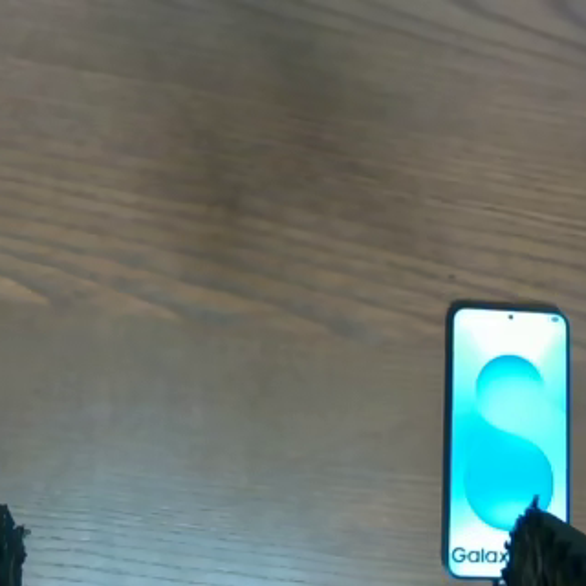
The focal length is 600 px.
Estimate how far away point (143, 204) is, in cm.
34.4
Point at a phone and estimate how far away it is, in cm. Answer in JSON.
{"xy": [508, 381], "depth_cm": 35.1}
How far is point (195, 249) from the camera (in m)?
0.344
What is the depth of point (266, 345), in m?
0.344
